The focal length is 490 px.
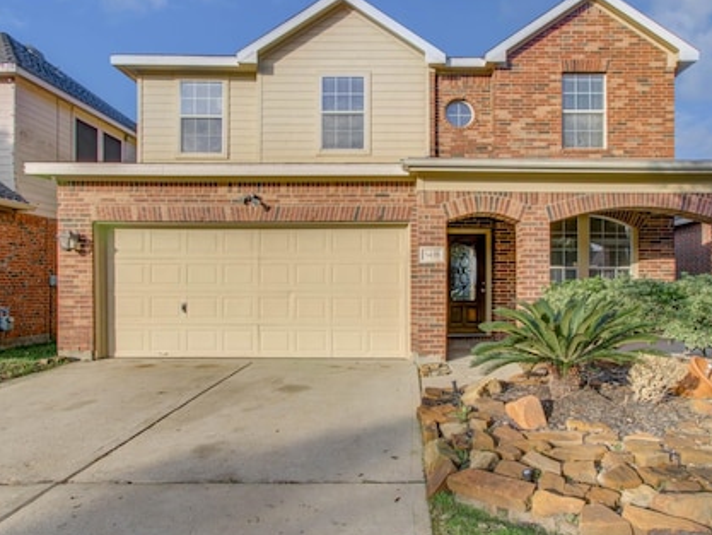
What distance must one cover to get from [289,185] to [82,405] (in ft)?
13.0

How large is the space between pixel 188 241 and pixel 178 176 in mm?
1013

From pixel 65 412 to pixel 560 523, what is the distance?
478 centimetres

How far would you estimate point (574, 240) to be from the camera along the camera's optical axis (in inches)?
342

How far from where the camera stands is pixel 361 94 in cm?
854

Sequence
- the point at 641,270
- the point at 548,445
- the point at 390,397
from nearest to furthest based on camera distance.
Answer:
1. the point at 548,445
2. the point at 390,397
3. the point at 641,270

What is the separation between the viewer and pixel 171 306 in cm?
803

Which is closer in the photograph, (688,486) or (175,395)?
(688,486)

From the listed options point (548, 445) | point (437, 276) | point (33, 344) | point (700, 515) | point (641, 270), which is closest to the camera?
point (700, 515)

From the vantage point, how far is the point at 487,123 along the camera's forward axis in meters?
8.26

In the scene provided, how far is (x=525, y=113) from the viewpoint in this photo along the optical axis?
813 cm

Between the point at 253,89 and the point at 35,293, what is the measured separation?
6.06 metres

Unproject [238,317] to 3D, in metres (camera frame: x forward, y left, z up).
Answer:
(7.89, 1.81, -0.78)

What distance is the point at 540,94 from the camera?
8127 mm

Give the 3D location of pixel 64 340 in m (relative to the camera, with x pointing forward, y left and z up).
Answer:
(7.97, 4.41, -1.12)

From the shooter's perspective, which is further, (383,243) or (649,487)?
(383,243)

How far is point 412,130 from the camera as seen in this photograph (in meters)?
8.35

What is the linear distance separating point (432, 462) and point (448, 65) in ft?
23.2

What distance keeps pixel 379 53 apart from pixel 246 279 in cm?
453

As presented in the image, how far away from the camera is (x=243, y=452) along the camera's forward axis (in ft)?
12.8

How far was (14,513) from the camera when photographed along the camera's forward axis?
311cm

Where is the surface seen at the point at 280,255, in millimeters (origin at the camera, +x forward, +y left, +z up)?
(7832, 1144, 191)

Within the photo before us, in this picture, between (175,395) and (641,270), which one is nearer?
(175,395)
